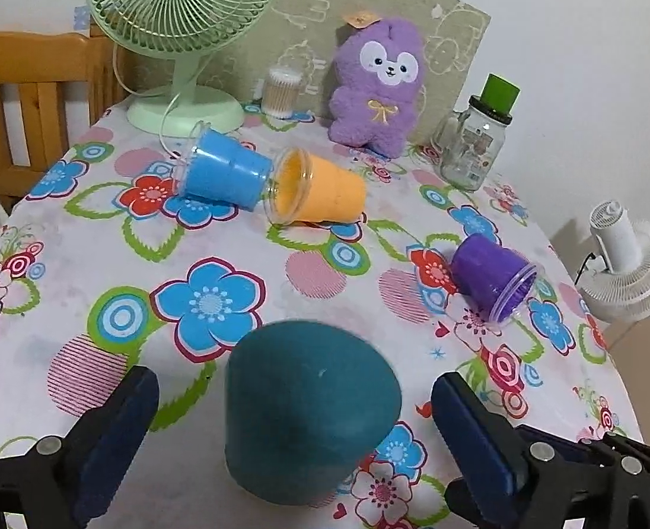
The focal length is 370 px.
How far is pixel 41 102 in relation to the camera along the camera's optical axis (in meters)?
0.46

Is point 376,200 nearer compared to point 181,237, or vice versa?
point 181,237

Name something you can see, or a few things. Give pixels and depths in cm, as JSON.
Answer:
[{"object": "green lid", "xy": [500, 95], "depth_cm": 45.1}, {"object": "flowered tablecloth", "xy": [99, 265], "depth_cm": 25.1}, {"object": "purple plush toy", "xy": [378, 84], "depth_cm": 47.8}, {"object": "purple translucent cup", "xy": [494, 277], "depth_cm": 31.2}, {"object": "dark teal plastic cup", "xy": [310, 411], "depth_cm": 11.3}, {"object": "blue plastic cup", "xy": [224, 173], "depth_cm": 31.3}]

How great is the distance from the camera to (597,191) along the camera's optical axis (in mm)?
740

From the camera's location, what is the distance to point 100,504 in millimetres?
61

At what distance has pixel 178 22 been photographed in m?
0.30

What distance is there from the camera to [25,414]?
0.15 meters

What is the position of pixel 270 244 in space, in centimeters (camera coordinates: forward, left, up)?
(32.7, 4.9, 1.8)

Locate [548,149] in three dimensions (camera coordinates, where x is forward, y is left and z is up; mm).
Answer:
(664, -496, 250)

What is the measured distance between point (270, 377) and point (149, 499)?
122 mm

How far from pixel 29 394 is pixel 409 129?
569mm

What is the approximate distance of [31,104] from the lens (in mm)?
460

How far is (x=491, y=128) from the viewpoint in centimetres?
48.0

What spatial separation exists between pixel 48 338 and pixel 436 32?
2.163 feet

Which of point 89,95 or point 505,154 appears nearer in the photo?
point 89,95

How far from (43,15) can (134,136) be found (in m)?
0.36

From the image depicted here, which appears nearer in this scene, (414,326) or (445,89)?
(414,326)

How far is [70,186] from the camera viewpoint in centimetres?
30.6
